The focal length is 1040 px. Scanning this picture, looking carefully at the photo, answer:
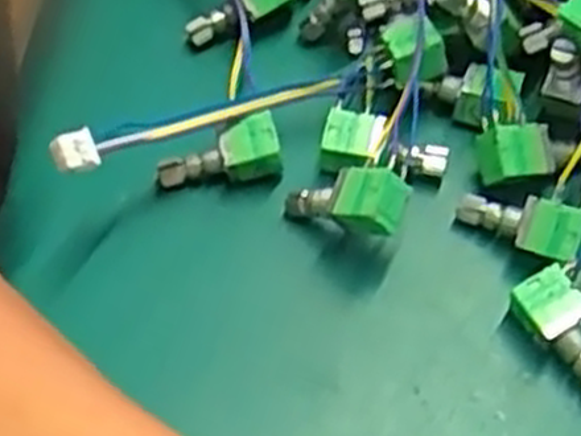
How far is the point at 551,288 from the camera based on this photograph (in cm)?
21.5

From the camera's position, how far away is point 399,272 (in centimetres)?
23.3

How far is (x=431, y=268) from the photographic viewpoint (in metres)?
0.23

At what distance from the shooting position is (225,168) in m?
0.24

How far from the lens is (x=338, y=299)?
0.757 feet

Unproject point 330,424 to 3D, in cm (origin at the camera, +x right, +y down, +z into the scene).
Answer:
(0.8, 4.2, 21.2)

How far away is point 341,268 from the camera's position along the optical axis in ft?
0.77

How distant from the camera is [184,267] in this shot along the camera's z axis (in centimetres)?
23.7

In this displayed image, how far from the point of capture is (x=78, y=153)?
0.21 metres

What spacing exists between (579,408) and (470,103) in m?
0.07

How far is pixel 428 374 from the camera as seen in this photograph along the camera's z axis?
218 mm

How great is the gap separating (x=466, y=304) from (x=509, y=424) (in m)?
0.03

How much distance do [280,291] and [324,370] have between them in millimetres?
22

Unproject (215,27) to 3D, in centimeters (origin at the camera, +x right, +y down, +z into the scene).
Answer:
(-1.9, -4.8, 26.6)

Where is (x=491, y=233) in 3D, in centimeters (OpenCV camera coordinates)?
(4.4, 0.4, 23.3)

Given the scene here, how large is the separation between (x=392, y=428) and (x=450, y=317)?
0.098 ft

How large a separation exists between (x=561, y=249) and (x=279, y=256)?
0.202 feet

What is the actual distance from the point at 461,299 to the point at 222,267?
0.05 metres
